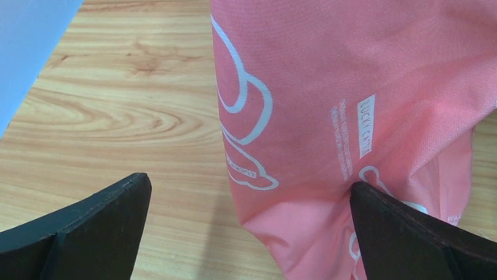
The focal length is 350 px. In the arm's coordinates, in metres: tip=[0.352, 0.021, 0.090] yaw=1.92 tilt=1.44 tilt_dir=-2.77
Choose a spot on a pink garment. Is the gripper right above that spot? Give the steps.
Pink garment: pixel (381, 42)
Where the gripper would land: (271, 241)
Offset right in the picture ≈ 0.045 m
Offset up in the picture ≈ 0.005 m
Picture right, in the arm's axes = (cos(yaw), sin(yaw)) = (cos(1.92), sin(1.92)) = (-0.342, 0.940)
Picture up, in the arm's axes = (-sin(yaw), cos(yaw)) = (-0.940, -0.342)
Move = offset right × picture right + offset up × picture up = 0.045 × (-0.342, 0.940) + 0.005 × (-0.940, -0.342) = (-0.020, 0.041) m
Target = tip + move = (0.352, 0.021) + (-0.020, 0.041) = (0.332, 0.062) m
Distance to move = √((-0.020)² + 0.041²) = 0.046 m
Lined up (within 0.02 m)? 0.046 ≥ 0.02, so no
